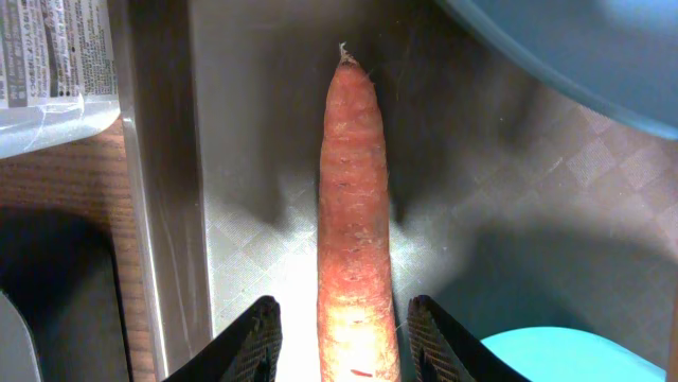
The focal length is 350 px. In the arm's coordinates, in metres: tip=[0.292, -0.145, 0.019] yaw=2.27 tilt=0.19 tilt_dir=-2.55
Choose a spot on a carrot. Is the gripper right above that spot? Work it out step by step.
Carrot: at (356, 323)
Spot straight below the gripper: (337, 304)
Error right in the image ≈ 0.006 m
Error up in the image ≈ -0.005 m
Image right, in the arm's axes = (cos(yaw), sin(yaw)) = (cos(2.27), sin(2.27)) = (-0.644, 0.765)
Image up, in the arm's axes = (-sin(yaw), cos(yaw)) = (-0.765, -0.644)
Move = error right × image right + error up × image up = 0.006 × (-0.644, 0.765) + (-0.005) × (-0.765, -0.644) = (0.000, 0.008) m
Goal = tip + move = (0.292, -0.145) + (0.000, 0.008) = (0.292, -0.137) m
Distance to move = √(0.000² + 0.008²) = 0.008 m
Lined up (within 0.02 m)? 0.008 < 0.02, so yes
